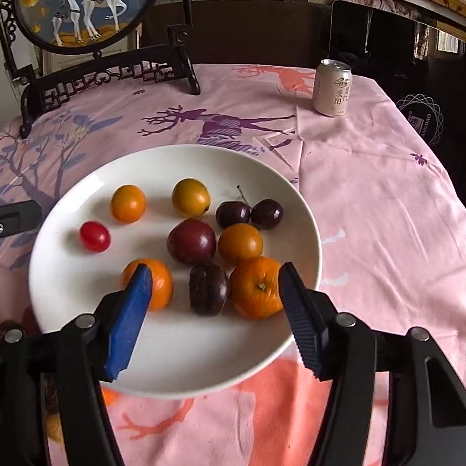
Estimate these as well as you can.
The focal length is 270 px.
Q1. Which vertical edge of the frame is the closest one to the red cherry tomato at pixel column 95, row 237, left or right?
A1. Left.

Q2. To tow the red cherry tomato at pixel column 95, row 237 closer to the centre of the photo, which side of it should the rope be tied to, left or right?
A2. Right.

